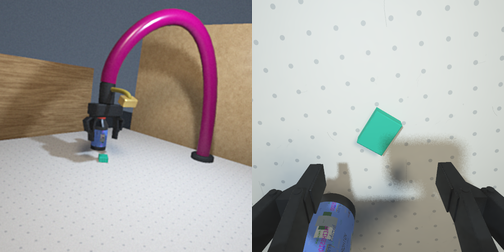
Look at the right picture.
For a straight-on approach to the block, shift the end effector 0.001 meters left and 0.011 meters up.
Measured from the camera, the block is 0.195 meters away.
